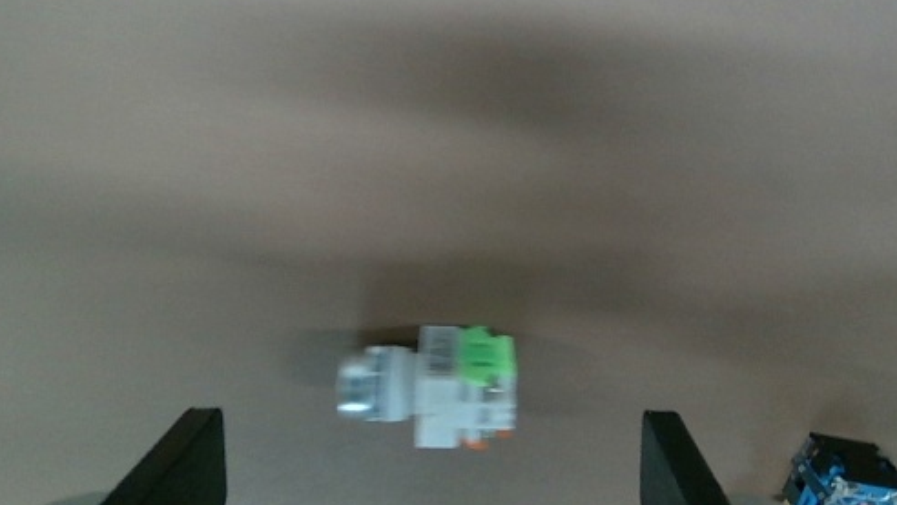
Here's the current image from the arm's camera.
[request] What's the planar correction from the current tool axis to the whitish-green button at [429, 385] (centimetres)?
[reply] Left: 0.8 centimetres, then down: 2.7 centimetres.
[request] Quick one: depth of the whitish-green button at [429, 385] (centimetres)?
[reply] ~25.4 centimetres.
